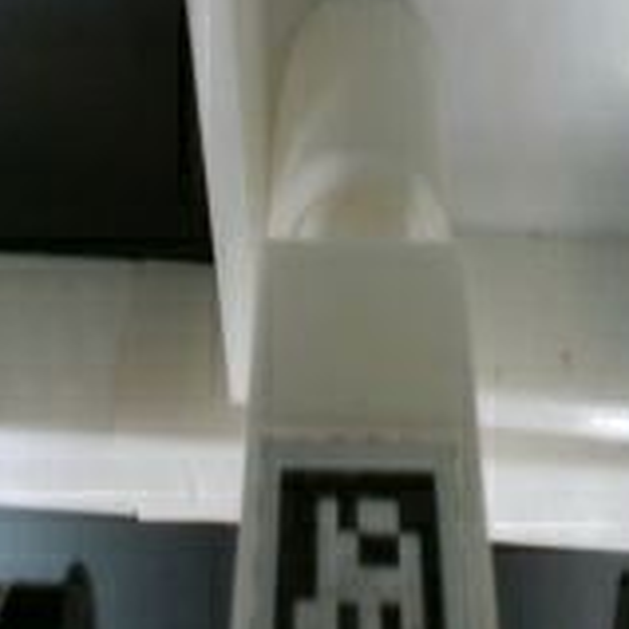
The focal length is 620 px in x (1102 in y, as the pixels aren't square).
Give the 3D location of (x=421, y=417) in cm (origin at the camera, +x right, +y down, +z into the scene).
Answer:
(1.5, 0.8, 8.7)

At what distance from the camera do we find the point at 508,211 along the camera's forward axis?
0.476 ft

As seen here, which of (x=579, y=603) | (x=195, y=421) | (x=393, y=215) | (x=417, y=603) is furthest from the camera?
(x=579, y=603)

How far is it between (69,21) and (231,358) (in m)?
0.05

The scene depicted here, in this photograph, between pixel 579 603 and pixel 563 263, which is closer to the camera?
pixel 563 263

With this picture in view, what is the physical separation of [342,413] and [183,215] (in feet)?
0.26

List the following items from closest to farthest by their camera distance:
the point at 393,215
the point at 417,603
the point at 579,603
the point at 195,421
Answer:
the point at 417,603, the point at 393,215, the point at 195,421, the point at 579,603

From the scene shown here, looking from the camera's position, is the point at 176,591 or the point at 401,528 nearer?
the point at 401,528

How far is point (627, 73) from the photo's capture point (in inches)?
4.96

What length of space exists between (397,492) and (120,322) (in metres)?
0.09

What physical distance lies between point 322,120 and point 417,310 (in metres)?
0.03

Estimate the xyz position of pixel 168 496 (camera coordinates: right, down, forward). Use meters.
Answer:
(-0.036, 0.025, 0.152)

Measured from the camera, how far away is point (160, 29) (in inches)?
5.08

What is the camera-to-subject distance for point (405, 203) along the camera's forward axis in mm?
111

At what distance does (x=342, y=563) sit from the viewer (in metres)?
0.07

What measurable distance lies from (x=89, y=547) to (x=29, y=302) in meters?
0.09

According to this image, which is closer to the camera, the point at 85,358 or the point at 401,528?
the point at 401,528

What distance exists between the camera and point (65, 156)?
0.15 metres

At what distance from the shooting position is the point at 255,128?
0.12 metres

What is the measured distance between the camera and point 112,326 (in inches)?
6.03

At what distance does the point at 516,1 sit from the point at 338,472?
7.0 cm

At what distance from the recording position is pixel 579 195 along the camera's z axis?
5.56 inches

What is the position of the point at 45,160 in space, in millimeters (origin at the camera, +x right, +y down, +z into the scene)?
(-64, -21, 147)
